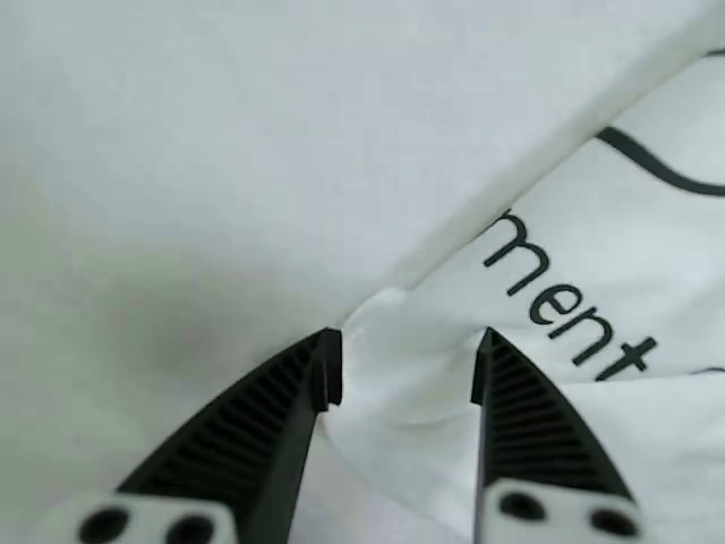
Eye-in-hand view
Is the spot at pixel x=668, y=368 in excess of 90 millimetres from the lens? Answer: yes
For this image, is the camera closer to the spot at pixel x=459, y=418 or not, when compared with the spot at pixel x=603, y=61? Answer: no
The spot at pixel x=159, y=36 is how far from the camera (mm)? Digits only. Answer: 109
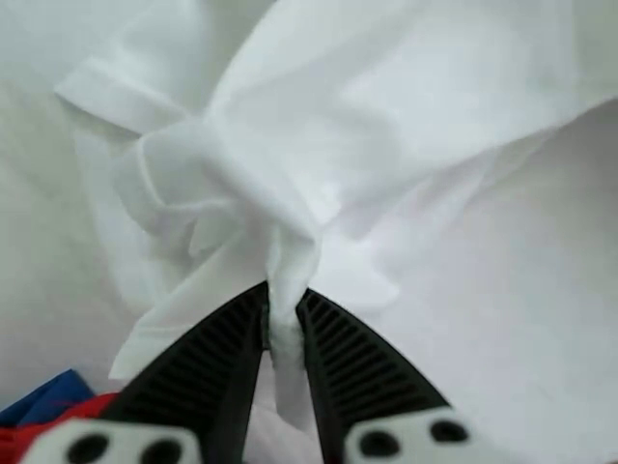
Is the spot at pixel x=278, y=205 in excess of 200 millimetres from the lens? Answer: no
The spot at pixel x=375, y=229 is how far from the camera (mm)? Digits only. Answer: 154
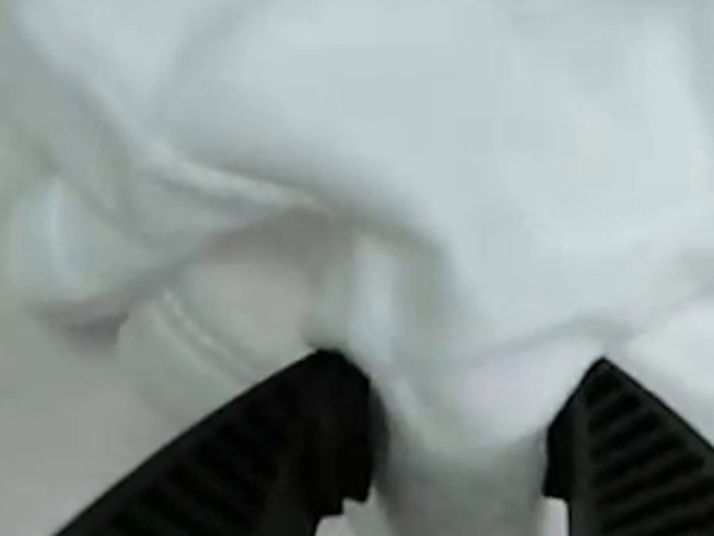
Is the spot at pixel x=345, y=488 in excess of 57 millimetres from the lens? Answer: yes
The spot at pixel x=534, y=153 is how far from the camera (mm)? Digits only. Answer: 147
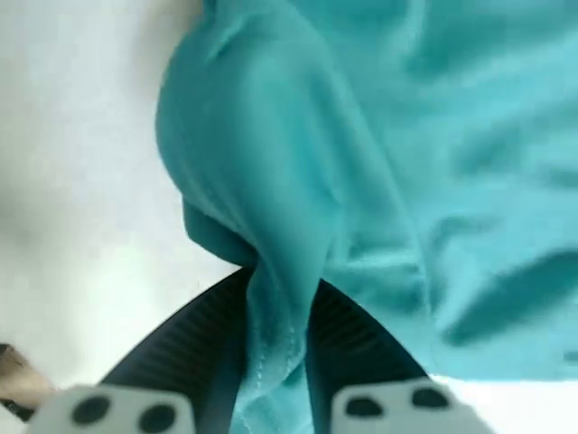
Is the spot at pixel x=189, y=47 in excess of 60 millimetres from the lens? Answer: yes
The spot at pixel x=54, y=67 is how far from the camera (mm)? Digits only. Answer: 105
